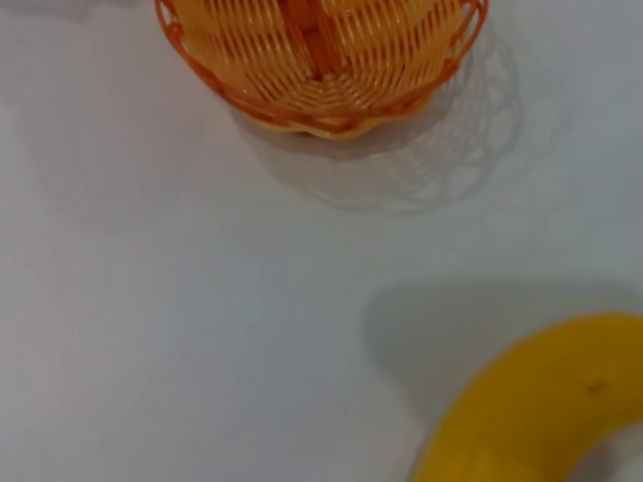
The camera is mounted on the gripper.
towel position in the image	Not in frame.
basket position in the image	(320, 58)
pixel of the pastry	No pastry in view.
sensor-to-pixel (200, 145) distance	24.7 centimetres.
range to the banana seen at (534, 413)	18.4 centimetres.
